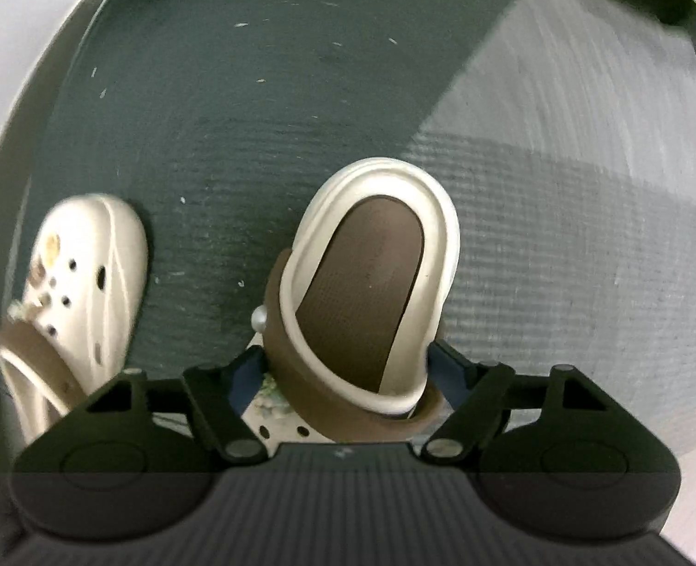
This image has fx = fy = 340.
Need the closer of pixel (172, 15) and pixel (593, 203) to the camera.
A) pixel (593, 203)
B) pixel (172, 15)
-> A)
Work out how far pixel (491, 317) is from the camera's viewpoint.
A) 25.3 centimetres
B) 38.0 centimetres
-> A)
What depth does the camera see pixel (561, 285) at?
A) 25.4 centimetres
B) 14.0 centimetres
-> A)
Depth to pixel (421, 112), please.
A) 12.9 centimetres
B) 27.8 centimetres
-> B)
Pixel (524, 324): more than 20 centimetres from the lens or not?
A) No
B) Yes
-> B)
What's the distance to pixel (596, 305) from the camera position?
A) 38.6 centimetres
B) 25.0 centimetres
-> B)
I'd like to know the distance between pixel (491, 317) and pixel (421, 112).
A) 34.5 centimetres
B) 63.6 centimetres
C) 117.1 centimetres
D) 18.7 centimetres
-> D)
